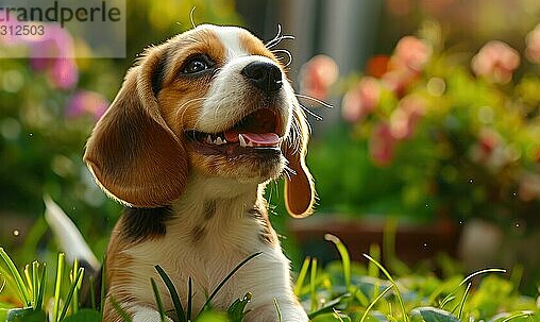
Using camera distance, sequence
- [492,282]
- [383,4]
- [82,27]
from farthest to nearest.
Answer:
[383,4] → [82,27] → [492,282]

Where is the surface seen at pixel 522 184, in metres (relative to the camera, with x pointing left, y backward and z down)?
(-0.98, -3.57, 0.09)

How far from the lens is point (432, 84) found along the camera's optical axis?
4.09m

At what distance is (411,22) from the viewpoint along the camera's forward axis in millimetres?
6420

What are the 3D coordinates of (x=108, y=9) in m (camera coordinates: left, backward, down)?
(0.47, -2.70, -0.44)

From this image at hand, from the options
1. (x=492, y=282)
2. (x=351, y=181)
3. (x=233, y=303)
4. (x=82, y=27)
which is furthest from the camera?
(x=351, y=181)

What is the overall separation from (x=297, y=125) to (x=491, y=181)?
2.02 meters

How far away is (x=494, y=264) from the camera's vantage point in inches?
138

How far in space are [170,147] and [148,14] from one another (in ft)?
8.68

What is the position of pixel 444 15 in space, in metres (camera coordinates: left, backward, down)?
(-1.21, -6.39, -1.01)

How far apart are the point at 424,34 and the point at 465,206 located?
93 centimetres

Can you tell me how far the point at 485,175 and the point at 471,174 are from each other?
2.4 inches

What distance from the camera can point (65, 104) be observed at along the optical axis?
4178mm

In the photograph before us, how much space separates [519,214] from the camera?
11.8ft

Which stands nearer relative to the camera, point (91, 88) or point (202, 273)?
point (202, 273)

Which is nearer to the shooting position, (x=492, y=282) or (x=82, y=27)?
(x=492, y=282)

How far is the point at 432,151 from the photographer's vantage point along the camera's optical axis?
3779 mm

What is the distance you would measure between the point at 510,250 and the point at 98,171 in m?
2.27

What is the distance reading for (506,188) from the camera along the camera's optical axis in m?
3.64

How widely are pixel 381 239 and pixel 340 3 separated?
91.0 inches

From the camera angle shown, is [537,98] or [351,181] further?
[351,181]

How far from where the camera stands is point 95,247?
116 inches

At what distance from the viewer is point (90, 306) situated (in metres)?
1.86
